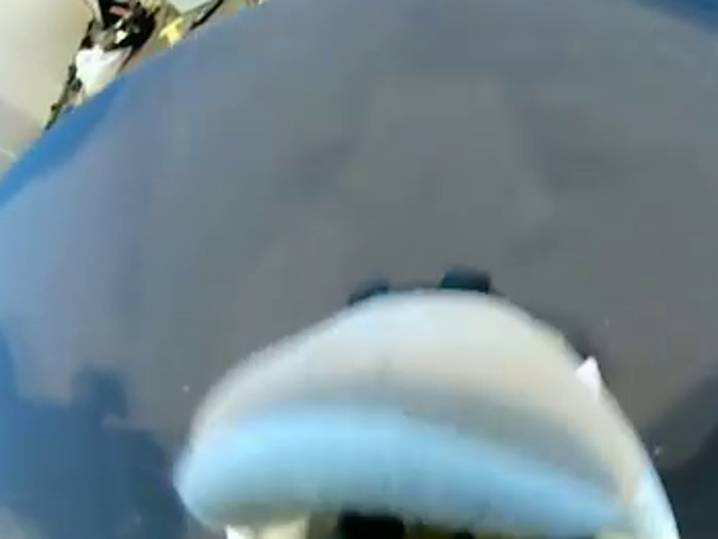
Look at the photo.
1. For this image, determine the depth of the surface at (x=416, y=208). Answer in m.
0.170 m.
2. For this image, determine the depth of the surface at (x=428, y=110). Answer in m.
0.185 m.
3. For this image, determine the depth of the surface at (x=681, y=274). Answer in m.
0.129 m.
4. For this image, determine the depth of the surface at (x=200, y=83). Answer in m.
0.247 m.
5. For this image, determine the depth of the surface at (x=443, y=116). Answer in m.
0.181 m.
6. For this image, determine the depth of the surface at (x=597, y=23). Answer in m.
0.177 m.
